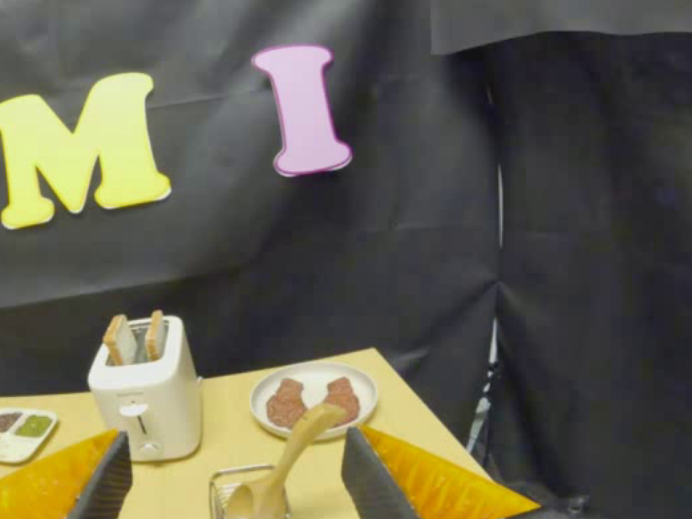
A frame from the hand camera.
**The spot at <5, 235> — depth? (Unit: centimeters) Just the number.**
65.0

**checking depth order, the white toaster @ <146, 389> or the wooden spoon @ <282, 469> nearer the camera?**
wooden spoon

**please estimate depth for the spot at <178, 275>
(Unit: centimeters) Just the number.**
79.3

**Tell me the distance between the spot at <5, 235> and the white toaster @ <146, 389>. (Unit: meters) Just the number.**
0.528

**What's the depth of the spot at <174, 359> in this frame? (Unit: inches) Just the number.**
20.3

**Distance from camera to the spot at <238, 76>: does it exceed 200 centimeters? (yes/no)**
No

